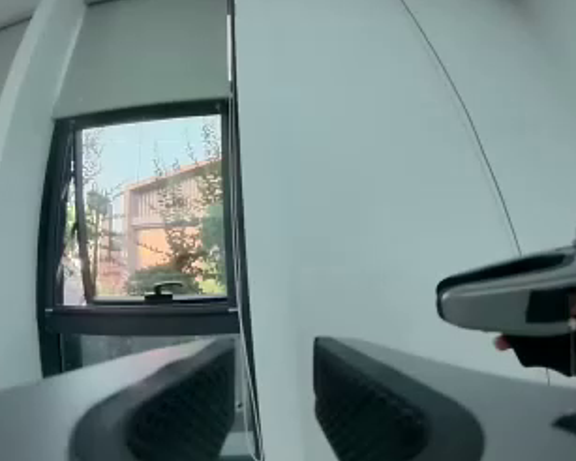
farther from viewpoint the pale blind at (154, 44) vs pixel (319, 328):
pale blind at (154, 44)
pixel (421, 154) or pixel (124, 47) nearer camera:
pixel (421, 154)
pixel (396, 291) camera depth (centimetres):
68.8
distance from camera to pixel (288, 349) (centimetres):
62.0
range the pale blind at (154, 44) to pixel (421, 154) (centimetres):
109.9
